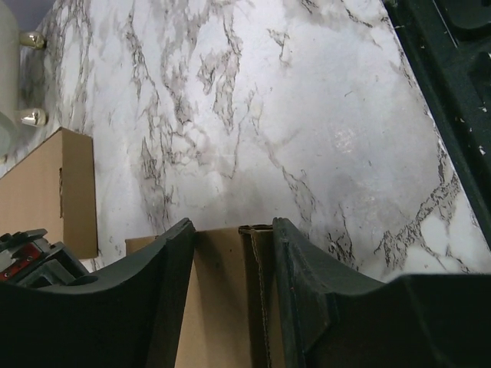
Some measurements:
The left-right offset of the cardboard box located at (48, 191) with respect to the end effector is 0.19 m to the left.
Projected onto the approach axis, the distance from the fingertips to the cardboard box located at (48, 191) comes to 0.11 m.
